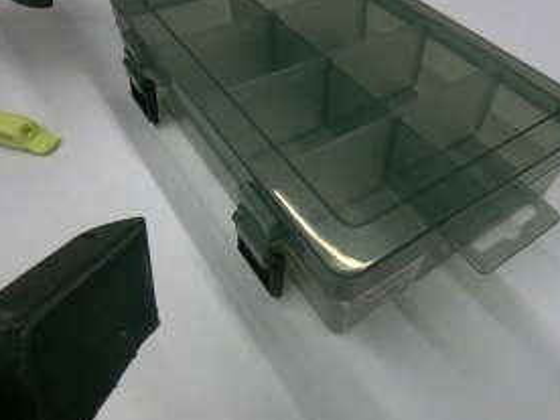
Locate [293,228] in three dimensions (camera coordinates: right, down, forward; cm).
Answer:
(0.4, 0.6, 13.7)

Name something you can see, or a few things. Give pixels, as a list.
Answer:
- box (356,116)

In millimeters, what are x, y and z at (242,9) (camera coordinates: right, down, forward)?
(-21, -114, 252)

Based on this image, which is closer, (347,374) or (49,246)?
(347,374)

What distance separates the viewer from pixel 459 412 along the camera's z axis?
0.460 ft

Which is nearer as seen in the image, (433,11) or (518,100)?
(518,100)

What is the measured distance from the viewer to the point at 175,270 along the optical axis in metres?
0.18

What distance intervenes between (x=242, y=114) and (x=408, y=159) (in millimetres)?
69

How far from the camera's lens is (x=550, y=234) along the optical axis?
18.1 centimetres

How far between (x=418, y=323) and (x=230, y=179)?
0.309 feet

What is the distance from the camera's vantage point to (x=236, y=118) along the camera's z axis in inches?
6.62

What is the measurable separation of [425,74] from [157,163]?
5.94 inches

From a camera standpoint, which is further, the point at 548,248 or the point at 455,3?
the point at 455,3

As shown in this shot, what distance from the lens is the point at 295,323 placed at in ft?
0.54

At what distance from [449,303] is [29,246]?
0.564 feet

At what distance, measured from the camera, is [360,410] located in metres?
0.14

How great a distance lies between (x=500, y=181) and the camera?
0.14m

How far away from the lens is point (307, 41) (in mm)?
209
